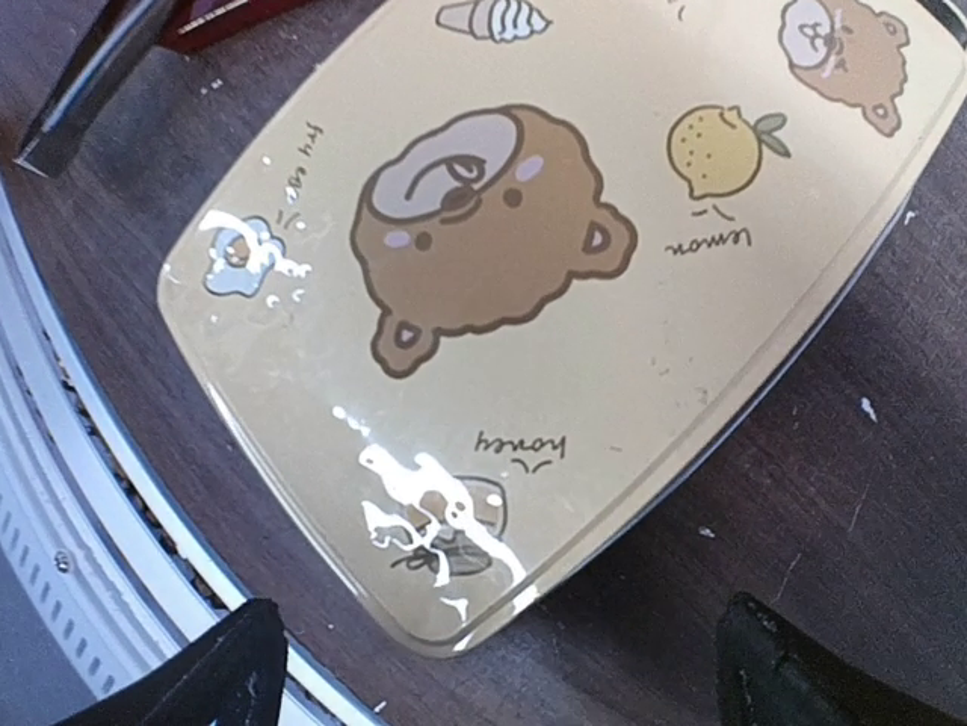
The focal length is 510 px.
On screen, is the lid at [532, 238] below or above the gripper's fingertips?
Above
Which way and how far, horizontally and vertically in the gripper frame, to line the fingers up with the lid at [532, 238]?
Right 0.6 centimetres / up 7.0 centimetres
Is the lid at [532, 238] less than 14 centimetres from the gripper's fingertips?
Yes
